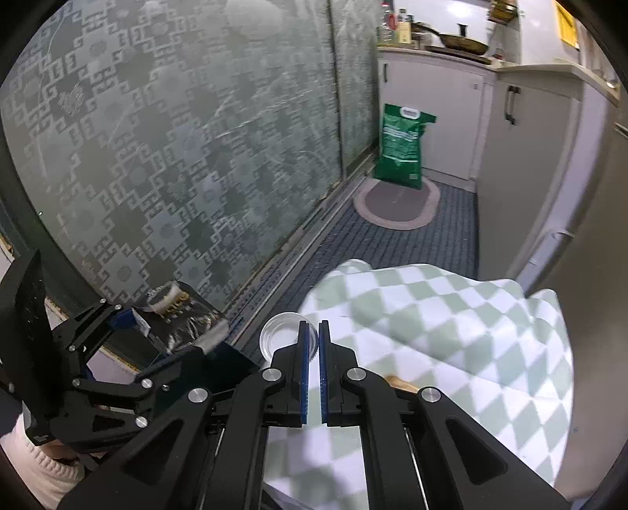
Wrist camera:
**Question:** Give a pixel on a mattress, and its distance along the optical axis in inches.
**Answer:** I don't see the mattress anywhere in the frame.

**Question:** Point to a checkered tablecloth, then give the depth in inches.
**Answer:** 451,334, 6.6 inches

